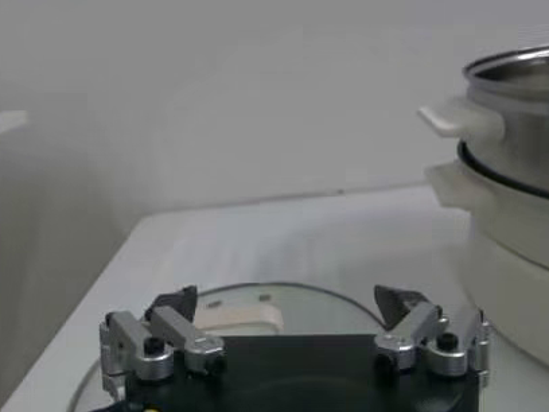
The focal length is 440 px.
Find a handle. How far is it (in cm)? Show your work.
Position in the image: (462, 119)
Edge pixels: (423, 119), (502, 119)
Size in pixels = 502 - 423 = 79 px
Actual size ≈ 5.9 cm
Distance = focal length * actual size / size in pixels = 440 * 5.9 / 79 = 32.9 cm
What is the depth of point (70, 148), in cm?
73.1
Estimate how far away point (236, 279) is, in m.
0.526
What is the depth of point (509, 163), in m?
0.325
